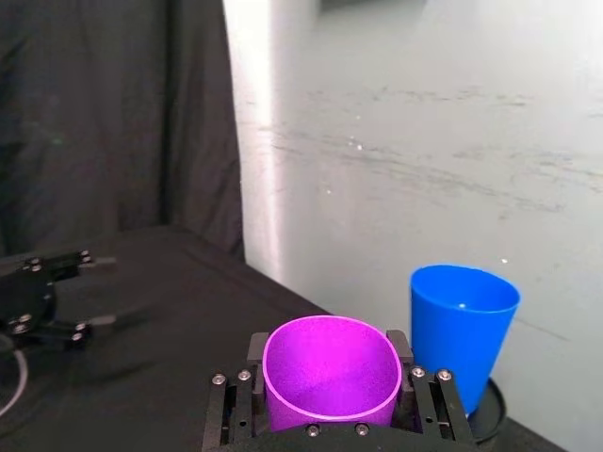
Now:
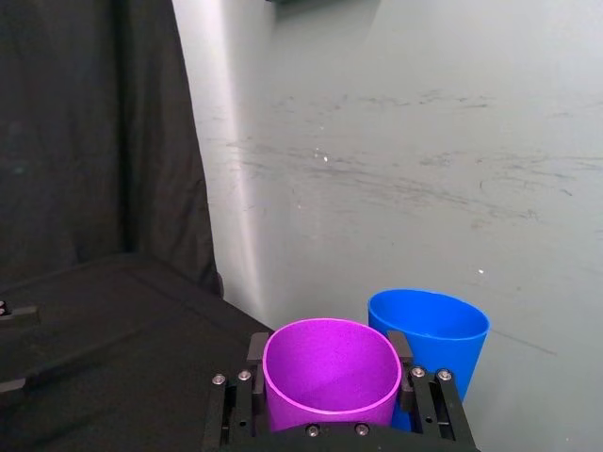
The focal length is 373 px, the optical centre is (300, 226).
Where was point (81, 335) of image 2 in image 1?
[133, 294]
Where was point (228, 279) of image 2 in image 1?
[252, 258]
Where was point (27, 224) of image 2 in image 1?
[78, 192]
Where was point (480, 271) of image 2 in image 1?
[504, 261]
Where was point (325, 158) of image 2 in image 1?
[359, 147]
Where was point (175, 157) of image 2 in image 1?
[214, 138]
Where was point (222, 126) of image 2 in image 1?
[257, 111]
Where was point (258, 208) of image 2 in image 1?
[287, 192]
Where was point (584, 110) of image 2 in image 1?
out of view
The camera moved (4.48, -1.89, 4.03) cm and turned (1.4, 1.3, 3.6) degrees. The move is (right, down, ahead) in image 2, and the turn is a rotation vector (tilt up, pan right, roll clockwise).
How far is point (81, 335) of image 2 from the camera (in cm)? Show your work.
Match in image 1: (133, 294)
Lens distortion: small
With the camera's turn undone = (133, 294) rotated by (-1.4, -1.3, -3.6) degrees = (127, 315)
Parallax in x = 127 - 81 = 46 px
Pixels from centre = 127 - 300 = -173 px
Depth = (focal length * move right - pixels from centre * move ahead) / parallax = (373 * 4.48 - (-173) * 4.03) / 46 = (1671.04 - (-697.19)) / 46 = 2368.23 / 46 = 51.5 cm
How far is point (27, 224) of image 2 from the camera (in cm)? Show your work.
Match in image 1: (78, 192)
Lens distortion: small
With the camera's turn undone = (78, 192) rotated by (-1.4, -1.3, -3.6) degrees = (65, 215)
Parallax in x = 65 - 27 = 38 px
Pixels from centre = 65 - 300 = -235 px
Depth = (focal length * move right - pixels from centre * move ahead) / parallax = (373 * 4.48 - (-235) * 4.03) / 38 = (1671.04 - (-947.05)) / 38 = 2618.09 / 38 = 68.9 cm
